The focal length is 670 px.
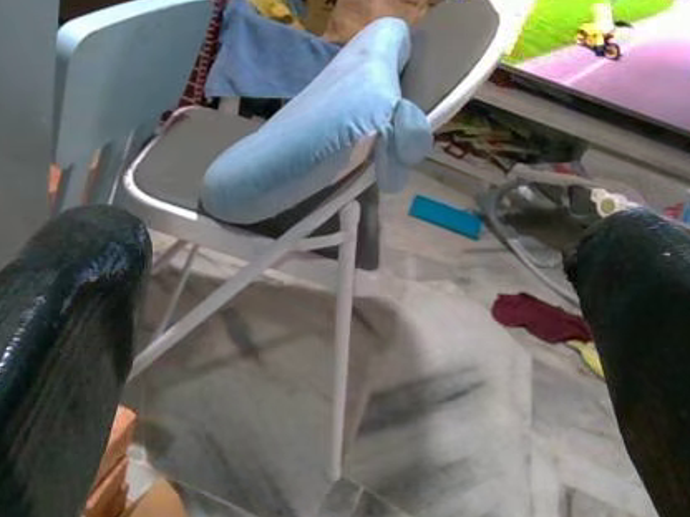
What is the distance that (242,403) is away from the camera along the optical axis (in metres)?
1.17

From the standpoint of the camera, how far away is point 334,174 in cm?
77.5

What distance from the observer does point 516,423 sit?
134.3cm

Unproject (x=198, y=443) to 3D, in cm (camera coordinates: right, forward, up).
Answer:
(-23.2, 107.0, -29.0)

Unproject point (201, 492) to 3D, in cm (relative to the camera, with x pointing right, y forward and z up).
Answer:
(-21.2, 100.2, -34.4)

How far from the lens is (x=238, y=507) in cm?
100.2

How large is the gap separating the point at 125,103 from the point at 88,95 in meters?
0.10

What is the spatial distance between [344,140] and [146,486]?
59.2 centimetres

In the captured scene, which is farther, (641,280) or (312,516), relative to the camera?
(312,516)

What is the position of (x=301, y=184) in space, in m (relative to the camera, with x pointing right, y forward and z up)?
(-0.052, 0.783, 0.087)

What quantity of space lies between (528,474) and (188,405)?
2.023 ft

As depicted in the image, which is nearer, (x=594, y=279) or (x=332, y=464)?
(x=594, y=279)

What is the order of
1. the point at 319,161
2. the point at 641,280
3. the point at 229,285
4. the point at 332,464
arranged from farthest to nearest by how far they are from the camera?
the point at 332,464 → the point at 229,285 → the point at 319,161 → the point at 641,280

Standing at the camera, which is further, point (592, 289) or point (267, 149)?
point (267, 149)

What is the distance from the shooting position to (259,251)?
886 mm

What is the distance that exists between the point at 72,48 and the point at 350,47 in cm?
46.1

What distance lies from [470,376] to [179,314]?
1.984ft

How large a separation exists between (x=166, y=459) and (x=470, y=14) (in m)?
0.80

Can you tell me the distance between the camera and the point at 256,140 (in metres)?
0.83

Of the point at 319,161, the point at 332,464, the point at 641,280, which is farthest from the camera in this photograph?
the point at 332,464

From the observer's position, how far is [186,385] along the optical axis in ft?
3.79

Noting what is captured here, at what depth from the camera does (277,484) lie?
1.06m

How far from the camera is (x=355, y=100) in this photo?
2.529 feet
